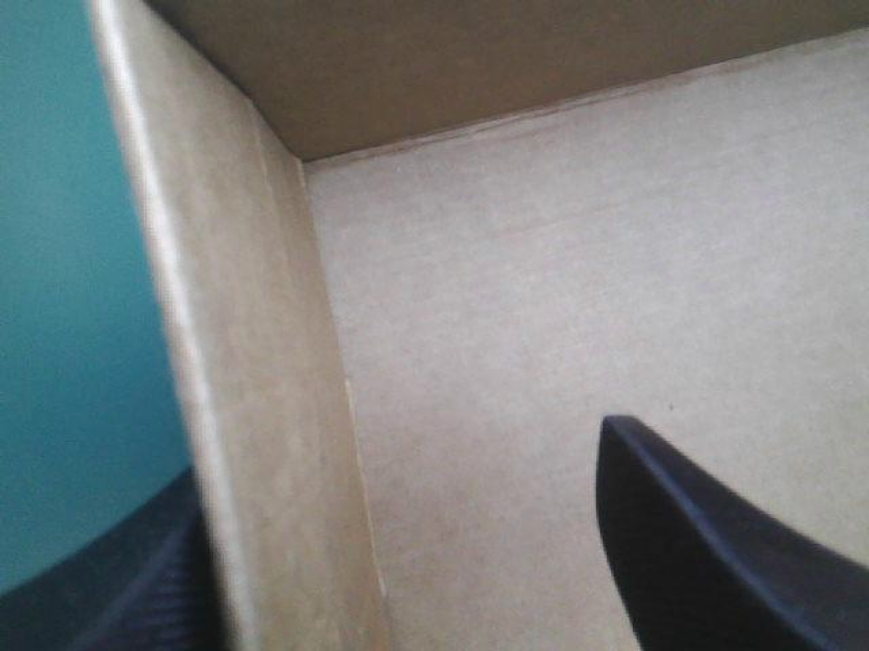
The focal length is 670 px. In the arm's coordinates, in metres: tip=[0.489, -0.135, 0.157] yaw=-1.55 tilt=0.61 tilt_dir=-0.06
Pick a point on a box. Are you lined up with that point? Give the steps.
Box: at (454, 231)
Going straight down, the gripper lands at: (425, 464)
Gap right in the picture ≈ 0.010 m
Gap up in the picture ≈ 0.064 m
Picture right, in the arm's axes = (cos(yaw), sin(yaw)) = (cos(-1.55), sin(-1.55)) = (0.021, -1.000)
Picture up, in the arm's axes = (-sin(yaw), cos(yaw)) = (1.000, 0.021)
Move = gap right × picture right + gap up × picture up = 0.010 × (0.021, -1.000) + 0.064 × (1.000, 0.021) = (0.064, -0.009) m
New position = tip + move = (0.489, -0.135) + (0.064, -0.009) = (0.553, -0.144) m
Distance to move = √(0.064² + (-0.009)²) = 0.065 m
Lined up (within 0.02 m)? 0.065 ≥ 0.02, so no
